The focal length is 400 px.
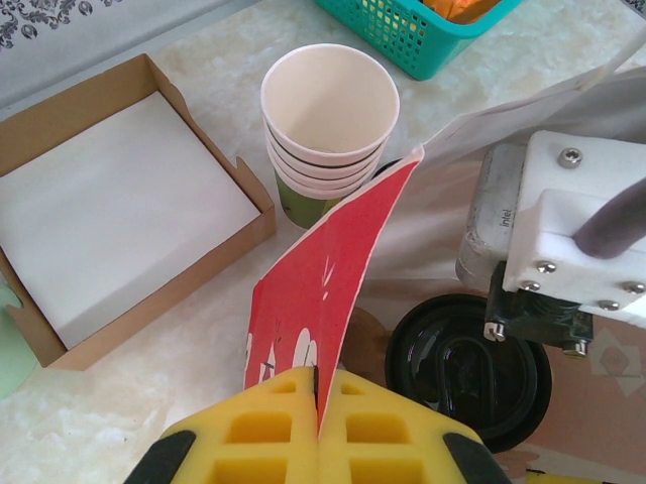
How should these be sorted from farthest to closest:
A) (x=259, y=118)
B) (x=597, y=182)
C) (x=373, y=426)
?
1. (x=259, y=118)
2. (x=597, y=182)
3. (x=373, y=426)

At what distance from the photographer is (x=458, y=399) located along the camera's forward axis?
217 millimetres

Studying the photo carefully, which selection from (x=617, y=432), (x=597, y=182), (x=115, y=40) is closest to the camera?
(x=597, y=182)

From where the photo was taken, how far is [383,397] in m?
0.076

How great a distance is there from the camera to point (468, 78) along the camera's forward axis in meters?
0.469

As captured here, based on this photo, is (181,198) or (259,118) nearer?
(181,198)

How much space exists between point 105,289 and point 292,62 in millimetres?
245

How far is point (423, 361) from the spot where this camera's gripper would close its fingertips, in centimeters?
15.2

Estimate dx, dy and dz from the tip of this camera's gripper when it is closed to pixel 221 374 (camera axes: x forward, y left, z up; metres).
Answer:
(0.241, 0.081, -0.075)

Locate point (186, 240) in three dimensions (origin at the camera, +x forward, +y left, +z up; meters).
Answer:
(0.364, 0.119, 0.004)

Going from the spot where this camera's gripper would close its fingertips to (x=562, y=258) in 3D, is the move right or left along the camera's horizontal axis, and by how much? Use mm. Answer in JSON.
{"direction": "right", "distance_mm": 57}

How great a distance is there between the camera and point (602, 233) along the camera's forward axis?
0.087m

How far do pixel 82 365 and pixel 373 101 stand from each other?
11.98 inches

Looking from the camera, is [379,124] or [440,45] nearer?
[379,124]

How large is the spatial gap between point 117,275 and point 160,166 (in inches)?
4.48

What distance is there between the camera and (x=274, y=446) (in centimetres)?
6.1

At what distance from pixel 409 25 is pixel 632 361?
342 millimetres

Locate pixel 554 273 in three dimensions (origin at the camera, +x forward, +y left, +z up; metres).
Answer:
(0.097, -0.059, -0.007)

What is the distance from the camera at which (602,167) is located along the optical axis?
10.6 cm

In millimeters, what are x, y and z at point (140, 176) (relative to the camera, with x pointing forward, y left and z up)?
(382, 170, 66)

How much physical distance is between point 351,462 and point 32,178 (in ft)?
1.404

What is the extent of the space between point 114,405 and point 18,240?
17.2cm

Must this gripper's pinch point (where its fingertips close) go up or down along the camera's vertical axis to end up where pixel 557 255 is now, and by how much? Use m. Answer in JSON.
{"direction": "up", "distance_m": 0.032}

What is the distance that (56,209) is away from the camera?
0.364 m

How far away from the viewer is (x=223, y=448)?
6.0cm

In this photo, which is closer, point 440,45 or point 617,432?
point 617,432

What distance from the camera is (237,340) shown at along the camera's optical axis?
34.5 cm
